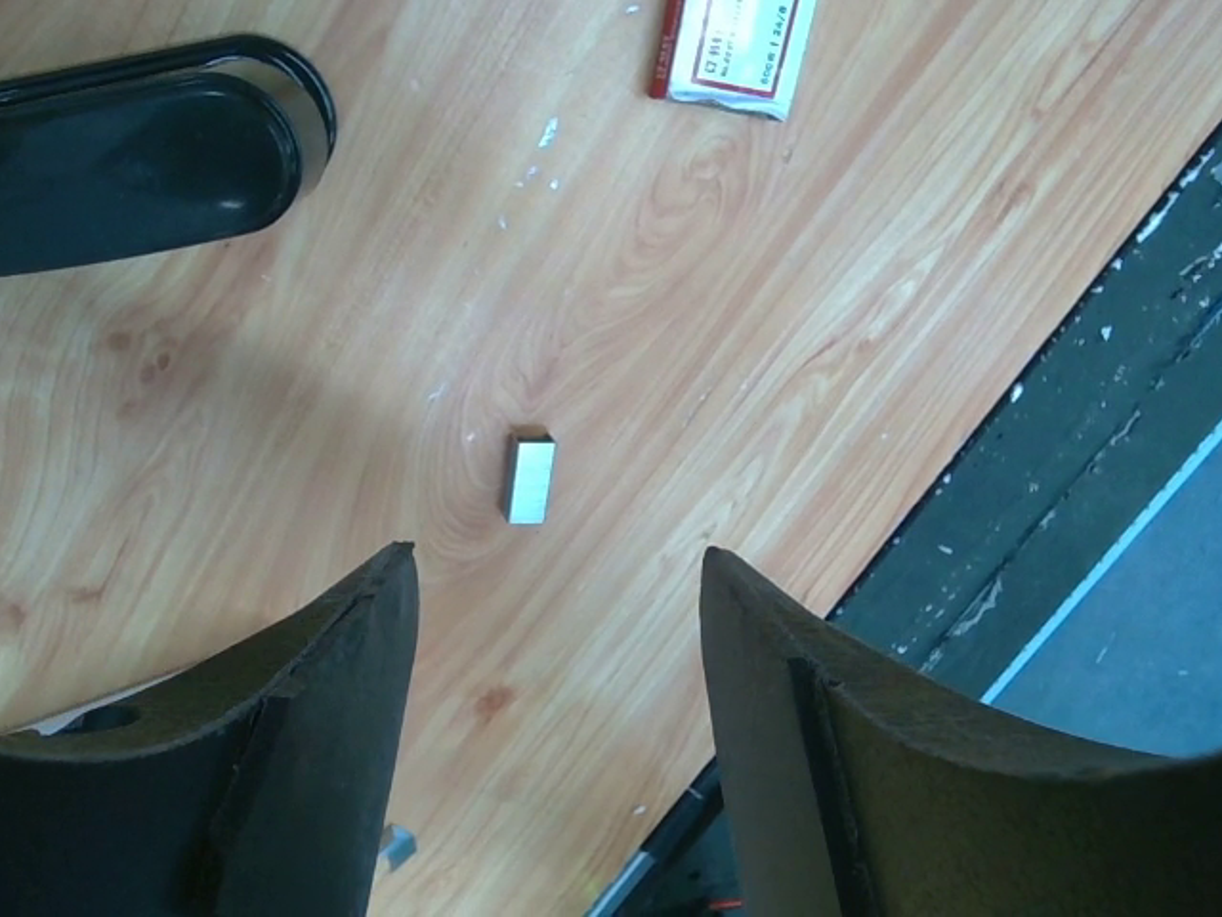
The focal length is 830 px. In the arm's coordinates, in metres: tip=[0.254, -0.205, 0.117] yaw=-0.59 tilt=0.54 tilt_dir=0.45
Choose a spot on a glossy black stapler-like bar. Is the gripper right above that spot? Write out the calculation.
Glossy black stapler-like bar: pixel (142, 153)
Going straight down, the gripper lands at: (449, 374)
Error right in the picture: about -0.063 m
Error up in the picture: about 0.066 m
Picture right, in the arm's axes = (cos(yaw), sin(yaw)) = (cos(-0.59), sin(-0.59)) = (0.831, -0.556)
Picture up, in the arm's axes = (-sin(yaw), cos(yaw)) = (0.556, 0.831)
Move = error right * picture right + error up * picture up = -0.063 * (0.831, -0.556) + 0.066 * (0.556, 0.831) = (-0.016, 0.090) m
Target = tip + move = (0.254, -0.205) + (-0.016, 0.090) = (0.238, -0.115) m
Distance to move = sqrt((-0.016)^2 + 0.090^2) = 0.091 m
Lined up (within 0.02 m)? 0.091 >= 0.02, so no
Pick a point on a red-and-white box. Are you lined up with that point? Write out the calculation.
Red-and-white box: pixel (732, 48)
Going straight down, the gripper lands at: (449, 374)
Error right in the picture: about 0.077 m
Error up in the picture: about 0.089 m
Picture right, in the arm's axes = (cos(yaw), sin(yaw)) = (cos(-0.59), sin(-0.59)) = (0.831, -0.556)
Picture up, in the arm's axes = (-sin(yaw), cos(yaw)) = (0.556, 0.831)
Move = error right * picture right + error up * picture up = 0.077 * (0.831, -0.556) + 0.089 * (0.556, 0.831) = (0.113, 0.031) m
Target = tip + move = (0.254, -0.205) + (0.113, 0.031) = (0.367, -0.174) m
Distance to move = sqrt(0.113^2 + 0.031^2) = 0.117 m
Lined up (within 0.02 m)? 0.117 >= 0.02, so no
